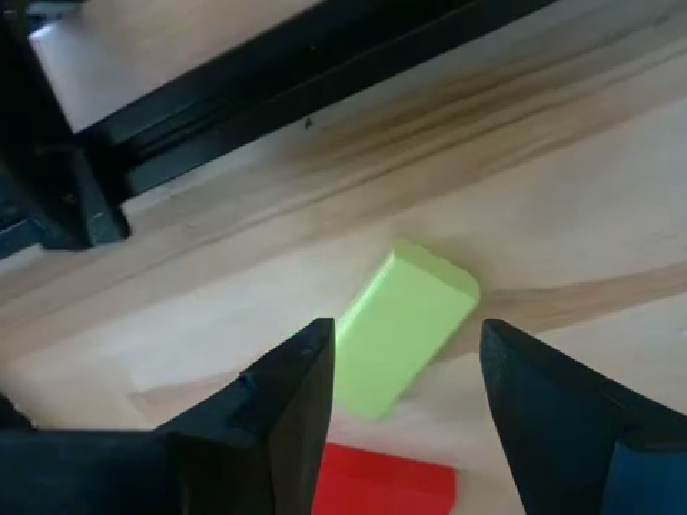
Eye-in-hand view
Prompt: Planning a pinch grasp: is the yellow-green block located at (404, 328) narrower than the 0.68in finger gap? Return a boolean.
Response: False

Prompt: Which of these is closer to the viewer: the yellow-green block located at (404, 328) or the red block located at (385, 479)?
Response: yellow-green block

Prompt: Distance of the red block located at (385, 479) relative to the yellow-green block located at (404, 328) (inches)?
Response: 3.0

